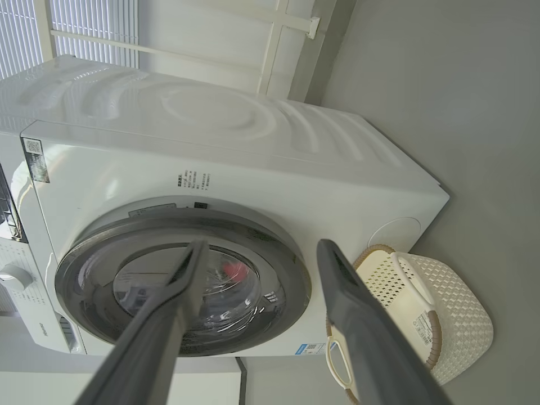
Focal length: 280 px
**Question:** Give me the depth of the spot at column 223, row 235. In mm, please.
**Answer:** 405

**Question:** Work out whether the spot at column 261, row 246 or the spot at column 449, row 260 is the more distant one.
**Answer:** spot at column 449, row 260

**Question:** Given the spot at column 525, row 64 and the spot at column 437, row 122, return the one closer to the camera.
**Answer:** spot at column 525, row 64

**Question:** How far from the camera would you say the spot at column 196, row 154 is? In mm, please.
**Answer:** 391

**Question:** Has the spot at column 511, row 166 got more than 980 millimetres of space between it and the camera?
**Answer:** No.

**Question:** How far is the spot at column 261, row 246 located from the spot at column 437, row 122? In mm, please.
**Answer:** 438

